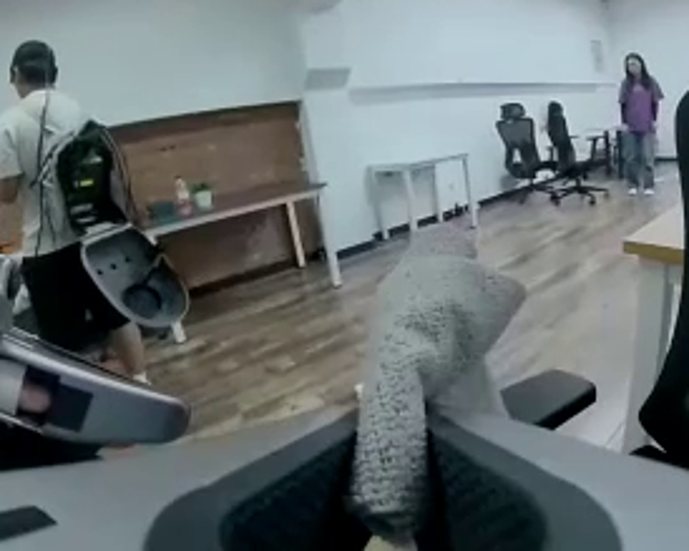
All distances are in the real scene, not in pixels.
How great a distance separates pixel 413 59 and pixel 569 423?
327.4cm

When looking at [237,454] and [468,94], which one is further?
[468,94]

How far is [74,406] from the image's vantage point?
0.151m

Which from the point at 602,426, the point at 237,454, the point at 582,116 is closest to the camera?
the point at 237,454

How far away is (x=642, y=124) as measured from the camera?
2.939 meters

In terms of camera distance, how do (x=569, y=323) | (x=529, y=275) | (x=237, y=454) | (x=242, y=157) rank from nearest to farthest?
(x=237, y=454) < (x=569, y=323) < (x=529, y=275) < (x=242, y=157)

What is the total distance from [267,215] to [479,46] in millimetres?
2854

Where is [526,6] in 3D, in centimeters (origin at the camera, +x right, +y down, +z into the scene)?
(216.8, -327.4, 357.8)

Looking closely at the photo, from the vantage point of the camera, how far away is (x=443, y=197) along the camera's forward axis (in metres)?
3.886

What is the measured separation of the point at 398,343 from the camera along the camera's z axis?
0.348 ft

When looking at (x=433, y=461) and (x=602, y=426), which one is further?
(x=602, y=426)

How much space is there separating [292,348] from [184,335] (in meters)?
0.782

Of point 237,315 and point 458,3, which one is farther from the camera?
point 458,3

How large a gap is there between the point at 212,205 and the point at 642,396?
2430 mm

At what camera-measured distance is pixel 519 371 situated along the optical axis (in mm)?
1419

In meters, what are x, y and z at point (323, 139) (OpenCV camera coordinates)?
(-0.196, -1.118, 3.023)

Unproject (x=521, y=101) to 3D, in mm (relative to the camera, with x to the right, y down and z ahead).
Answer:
(2136, -2096, 3972)

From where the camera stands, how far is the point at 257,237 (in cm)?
312.4

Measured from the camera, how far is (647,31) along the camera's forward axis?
380.5cm

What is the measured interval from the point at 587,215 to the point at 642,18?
12.843 feet

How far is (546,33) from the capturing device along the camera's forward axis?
3.837 meters

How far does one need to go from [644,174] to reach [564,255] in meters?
2.073

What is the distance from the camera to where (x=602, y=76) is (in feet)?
15.092
